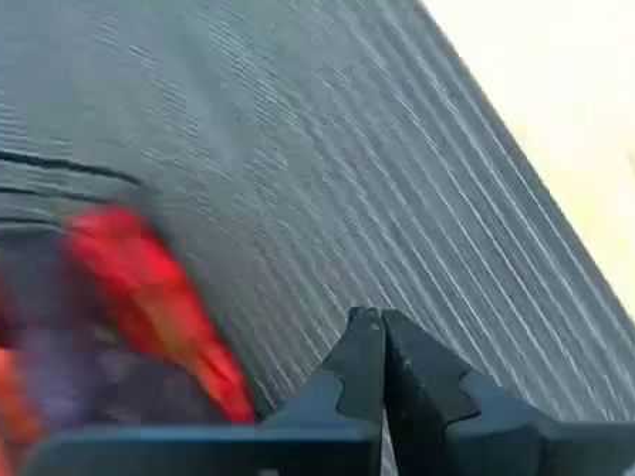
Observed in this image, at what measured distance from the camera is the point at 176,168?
223 mm

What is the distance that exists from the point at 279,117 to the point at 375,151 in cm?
4.5

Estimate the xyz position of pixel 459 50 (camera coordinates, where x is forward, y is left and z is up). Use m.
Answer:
(0.170, -0.053, 0.070)

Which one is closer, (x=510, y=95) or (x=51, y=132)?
(x=510, y=95)

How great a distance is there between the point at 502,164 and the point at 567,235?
36 millimetres

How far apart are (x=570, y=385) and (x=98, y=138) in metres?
0.245

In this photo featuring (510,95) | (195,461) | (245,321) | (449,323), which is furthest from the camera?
(245,321)

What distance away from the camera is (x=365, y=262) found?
0.649 feet

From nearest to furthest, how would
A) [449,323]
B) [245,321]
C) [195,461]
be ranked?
1. [195,461]
2. [449,323]
3. [245,321]

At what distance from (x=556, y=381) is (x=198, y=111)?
19.3cm

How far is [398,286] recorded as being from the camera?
0.195 metres

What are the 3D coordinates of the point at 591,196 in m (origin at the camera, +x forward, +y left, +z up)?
(0.163, -0.101, 0.015)

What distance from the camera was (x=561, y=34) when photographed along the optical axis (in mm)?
158

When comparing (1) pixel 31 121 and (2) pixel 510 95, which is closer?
(2) pixel 510 95

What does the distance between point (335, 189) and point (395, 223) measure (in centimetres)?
2.9

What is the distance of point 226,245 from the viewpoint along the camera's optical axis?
8.70 inches

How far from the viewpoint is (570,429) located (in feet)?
0.111

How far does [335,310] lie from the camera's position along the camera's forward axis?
207 millimetres

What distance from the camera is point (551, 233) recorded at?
0.170m

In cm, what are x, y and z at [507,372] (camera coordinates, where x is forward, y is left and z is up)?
(18.5, -7.9, -5.6)

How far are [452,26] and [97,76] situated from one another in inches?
6.63

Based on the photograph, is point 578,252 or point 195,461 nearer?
point 195,461

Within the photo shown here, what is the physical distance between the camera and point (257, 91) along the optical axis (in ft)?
0.661
